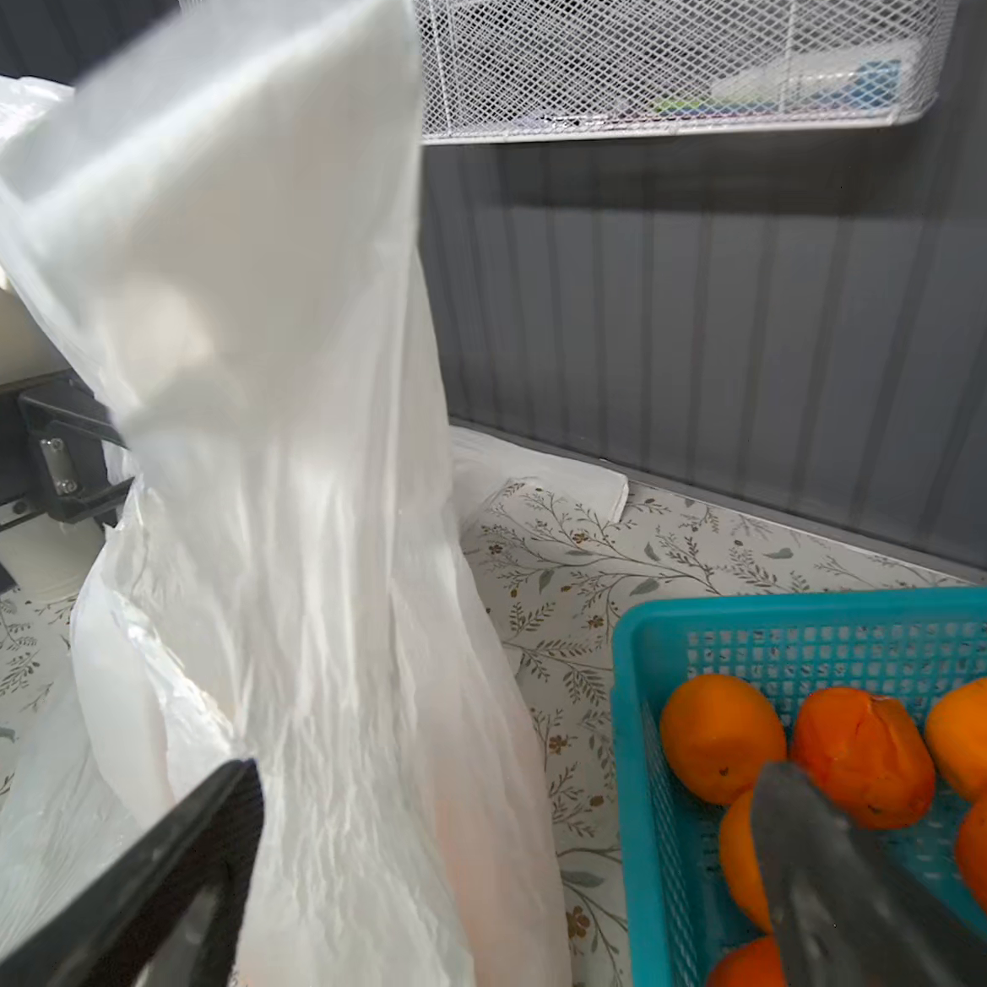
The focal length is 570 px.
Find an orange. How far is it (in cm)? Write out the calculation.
Location: (719, 721)
Edge pixels: (673, 771), (763, 696)
Size in pixels = sqrt((763 - 673)**2 + (771 - 696)**2) = 117 px
True size ~ 7.1 cm
Distance from the camera = focal length * true size / size in pixels = 570 * 7.1 / 117 = 34.6 cm
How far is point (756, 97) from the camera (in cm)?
37.6
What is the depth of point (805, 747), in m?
0.343
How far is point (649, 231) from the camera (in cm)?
55.0
